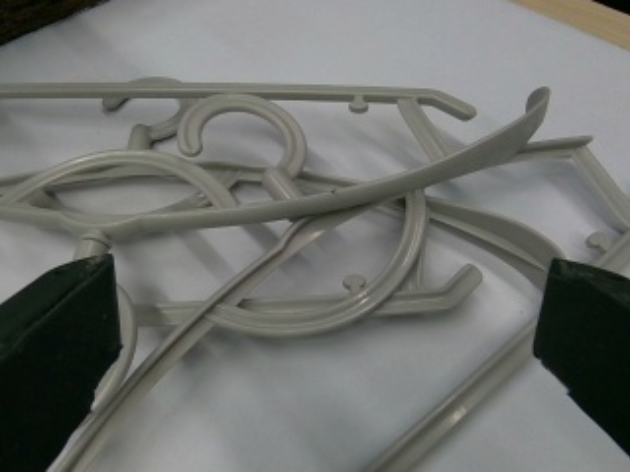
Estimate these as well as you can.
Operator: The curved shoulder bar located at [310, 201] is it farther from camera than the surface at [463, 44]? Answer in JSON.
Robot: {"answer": false}
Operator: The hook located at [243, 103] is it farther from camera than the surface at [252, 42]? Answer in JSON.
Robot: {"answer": false}
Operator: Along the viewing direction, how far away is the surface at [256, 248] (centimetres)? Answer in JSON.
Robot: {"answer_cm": 22.1}
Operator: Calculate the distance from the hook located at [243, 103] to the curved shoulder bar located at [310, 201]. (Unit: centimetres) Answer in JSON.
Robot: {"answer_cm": 8.0}
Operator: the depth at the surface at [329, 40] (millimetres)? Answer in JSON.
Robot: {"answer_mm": 331}
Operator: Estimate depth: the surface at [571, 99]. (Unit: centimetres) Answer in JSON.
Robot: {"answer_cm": 30.0}
